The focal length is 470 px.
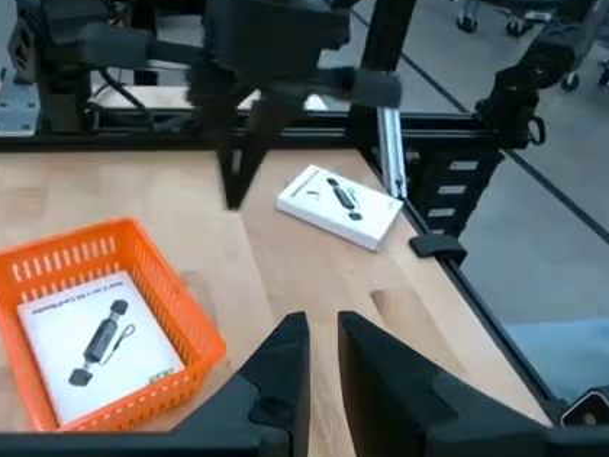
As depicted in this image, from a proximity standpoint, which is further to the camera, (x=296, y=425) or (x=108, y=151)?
(x=108, y=151)

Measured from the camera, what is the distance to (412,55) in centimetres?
356.8

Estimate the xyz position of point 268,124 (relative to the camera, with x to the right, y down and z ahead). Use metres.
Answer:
(-0.021, -0.060, 0.272)

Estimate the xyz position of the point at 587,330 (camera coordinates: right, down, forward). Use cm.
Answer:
(40.8, 14.7, 69.4)

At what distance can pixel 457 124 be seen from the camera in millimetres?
707

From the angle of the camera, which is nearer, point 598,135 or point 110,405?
point 110,405

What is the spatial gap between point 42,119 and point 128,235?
24.7 cm

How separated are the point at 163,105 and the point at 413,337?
1.460 feet

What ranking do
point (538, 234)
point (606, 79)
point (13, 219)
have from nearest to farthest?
point (13, 219), point (538, 234), point (606, 79)

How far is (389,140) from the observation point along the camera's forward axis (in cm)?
56.8

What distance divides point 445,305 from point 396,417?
383 millimetres

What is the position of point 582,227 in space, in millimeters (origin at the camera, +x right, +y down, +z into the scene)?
(1291, -5, 2260)

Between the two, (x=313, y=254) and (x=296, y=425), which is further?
(x=313, y=254)

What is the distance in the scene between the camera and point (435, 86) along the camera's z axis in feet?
10.321

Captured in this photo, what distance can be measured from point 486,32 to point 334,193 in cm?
453.8

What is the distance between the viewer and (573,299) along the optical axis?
183.3cm

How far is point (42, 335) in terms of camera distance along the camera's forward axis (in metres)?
0.296

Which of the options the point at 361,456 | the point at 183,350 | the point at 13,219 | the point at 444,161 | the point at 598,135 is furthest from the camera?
the point at 598,135

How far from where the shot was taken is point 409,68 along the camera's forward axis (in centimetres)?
337.4

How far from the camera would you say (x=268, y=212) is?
49.2 cm

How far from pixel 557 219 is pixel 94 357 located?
7.814ft

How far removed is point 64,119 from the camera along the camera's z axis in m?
0.495

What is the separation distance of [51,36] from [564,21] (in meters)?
0.601
